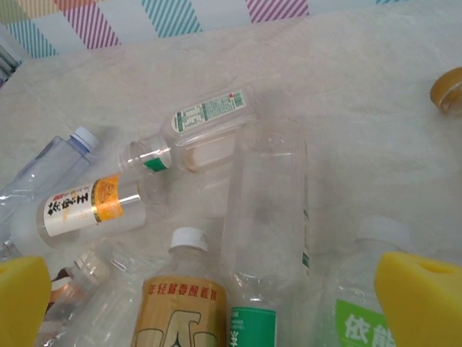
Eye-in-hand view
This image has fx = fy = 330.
Q: lateral delta fingertips to the bottle located at <182, 309>
A: left by 1.7 centimeters
Q: How far is the green lime label located at <253, 329> beyond where the jaws currently end, along the gripper axis?
Options: 22.2 centimeters | 6.5 centimeters | 12.0 centimeters
A: 6.5 centimeters
Q: What advance is still needed to bring the fingertips level with the bottle located at <182, 309>?
Options: 0.8 centimeters | 1.7 centimeters | 3.6 centimeters | 7.6 centimeters
A: 7.6 centimeters
